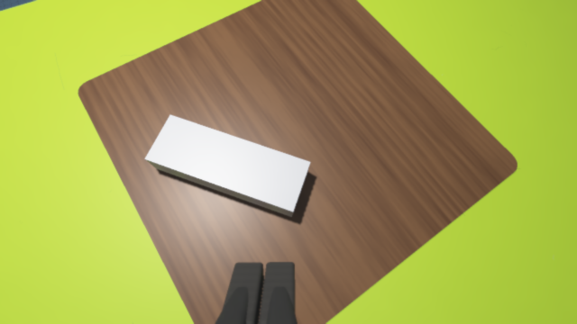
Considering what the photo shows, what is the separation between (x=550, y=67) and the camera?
264 millimetres

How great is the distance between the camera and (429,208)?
214 mm

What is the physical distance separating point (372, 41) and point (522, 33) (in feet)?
0.479

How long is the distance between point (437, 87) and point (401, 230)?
0.430 feet

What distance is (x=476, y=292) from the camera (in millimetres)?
195

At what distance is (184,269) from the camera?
0.194 meters

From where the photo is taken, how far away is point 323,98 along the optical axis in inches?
9.64

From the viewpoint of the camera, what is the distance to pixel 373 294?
19.3cm

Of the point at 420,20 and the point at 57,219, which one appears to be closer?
the point at 57,219

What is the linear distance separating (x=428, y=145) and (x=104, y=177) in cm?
24.9

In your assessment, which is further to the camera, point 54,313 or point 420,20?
point 420,20

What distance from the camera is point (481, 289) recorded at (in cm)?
19.6

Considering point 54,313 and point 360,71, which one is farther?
point 360,71

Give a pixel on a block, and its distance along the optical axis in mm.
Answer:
[229,165], 201 mm

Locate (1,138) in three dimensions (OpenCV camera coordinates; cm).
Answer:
(-22.0, -1.8, 22.4)

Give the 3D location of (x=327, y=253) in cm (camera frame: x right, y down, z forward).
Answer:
(2.7, 6.3, 20.1)

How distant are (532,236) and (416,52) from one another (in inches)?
6.83

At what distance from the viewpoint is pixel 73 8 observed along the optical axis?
0.273m
